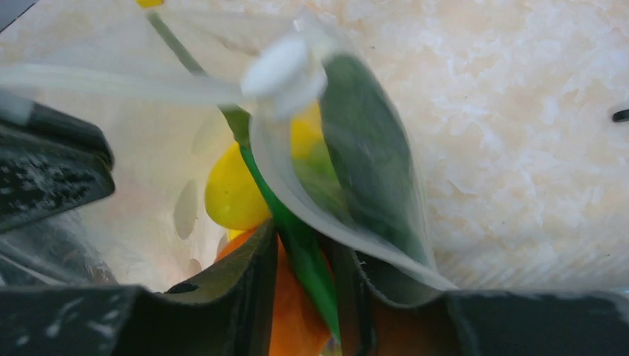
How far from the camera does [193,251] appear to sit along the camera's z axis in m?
0.306

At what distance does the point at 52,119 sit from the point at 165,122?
0.905ft

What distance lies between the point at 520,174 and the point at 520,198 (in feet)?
0.068

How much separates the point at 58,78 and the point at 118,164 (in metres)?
0.126

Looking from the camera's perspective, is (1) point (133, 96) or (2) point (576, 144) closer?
(2) point (576, 144)

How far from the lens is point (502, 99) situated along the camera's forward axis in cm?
28.8

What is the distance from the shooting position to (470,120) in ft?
0.948

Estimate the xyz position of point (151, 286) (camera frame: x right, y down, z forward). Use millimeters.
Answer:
(-157, 103, 307)

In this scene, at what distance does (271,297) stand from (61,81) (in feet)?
1.251

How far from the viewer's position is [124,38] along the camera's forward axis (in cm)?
34.5

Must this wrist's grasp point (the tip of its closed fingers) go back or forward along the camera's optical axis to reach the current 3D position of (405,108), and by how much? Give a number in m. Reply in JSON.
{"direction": "forward", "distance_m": 0.149}

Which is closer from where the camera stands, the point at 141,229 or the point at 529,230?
the point at 529,230

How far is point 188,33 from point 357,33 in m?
0.178

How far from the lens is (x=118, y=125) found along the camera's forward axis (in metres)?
0.333

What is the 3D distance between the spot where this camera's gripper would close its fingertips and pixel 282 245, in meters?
0.014

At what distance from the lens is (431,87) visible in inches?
11.70

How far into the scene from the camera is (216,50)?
0.330 m

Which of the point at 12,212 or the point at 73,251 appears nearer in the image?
the point at 12,212

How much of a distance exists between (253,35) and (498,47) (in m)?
0.236

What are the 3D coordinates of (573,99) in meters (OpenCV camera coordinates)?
(0.229, -0.071, 0.280)

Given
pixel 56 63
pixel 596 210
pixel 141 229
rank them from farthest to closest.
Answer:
pixel 56 63 → pixel 141 229 → pixel 596 210

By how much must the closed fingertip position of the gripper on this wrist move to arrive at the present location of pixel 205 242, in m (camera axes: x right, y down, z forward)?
(-0.100, 0.039, 0.157)

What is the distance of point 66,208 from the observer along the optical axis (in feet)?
0.244

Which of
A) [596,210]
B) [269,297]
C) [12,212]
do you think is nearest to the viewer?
[12,212]

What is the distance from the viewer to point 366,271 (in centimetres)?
8.6

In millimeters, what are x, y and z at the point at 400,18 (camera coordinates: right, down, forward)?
(83, -156, 309)

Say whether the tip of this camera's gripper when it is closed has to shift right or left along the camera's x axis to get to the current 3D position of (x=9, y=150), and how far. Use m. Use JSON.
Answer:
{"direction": "left", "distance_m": 0.054}
